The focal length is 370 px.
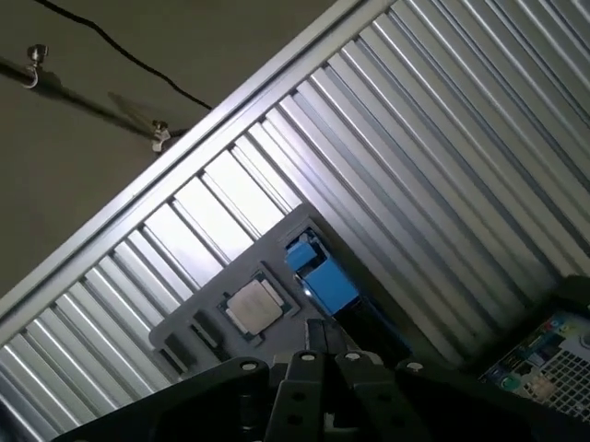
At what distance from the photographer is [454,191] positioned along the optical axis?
0.352 m

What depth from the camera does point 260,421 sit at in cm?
10.7

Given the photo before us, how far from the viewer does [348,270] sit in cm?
35.2

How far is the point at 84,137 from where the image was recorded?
115.4 cm

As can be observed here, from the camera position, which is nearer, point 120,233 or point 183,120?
point 120,233

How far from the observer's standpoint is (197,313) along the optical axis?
0.340 meters

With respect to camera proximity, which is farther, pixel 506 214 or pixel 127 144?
pixel 127 144

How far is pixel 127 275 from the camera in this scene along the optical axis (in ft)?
1.169

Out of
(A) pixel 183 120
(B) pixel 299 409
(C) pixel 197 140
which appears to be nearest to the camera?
(B) pixel 299 409

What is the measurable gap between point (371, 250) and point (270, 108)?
0.169 meters

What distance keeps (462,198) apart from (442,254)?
0.058 metres

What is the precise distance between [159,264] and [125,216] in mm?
57

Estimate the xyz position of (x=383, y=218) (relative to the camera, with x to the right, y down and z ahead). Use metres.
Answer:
(0.085, -0.007, 0.353)

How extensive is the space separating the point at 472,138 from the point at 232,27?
1024 mm

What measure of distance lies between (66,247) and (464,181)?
0.392 m

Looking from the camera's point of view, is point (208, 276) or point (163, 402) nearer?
point (163, 402)

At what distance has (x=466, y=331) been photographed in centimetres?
35.6

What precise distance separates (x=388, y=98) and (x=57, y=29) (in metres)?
1.242

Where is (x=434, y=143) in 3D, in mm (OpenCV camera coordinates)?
(134, -80, 351)

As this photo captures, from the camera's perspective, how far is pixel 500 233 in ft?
1.157

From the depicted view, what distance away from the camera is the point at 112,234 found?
35.4 cm

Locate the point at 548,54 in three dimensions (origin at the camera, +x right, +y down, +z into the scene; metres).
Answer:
(0.245, -0.165, 0.348)

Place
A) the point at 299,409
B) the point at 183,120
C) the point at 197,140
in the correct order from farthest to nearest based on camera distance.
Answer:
the point at 183,120 > the point at 197,140 > the point at 299,409
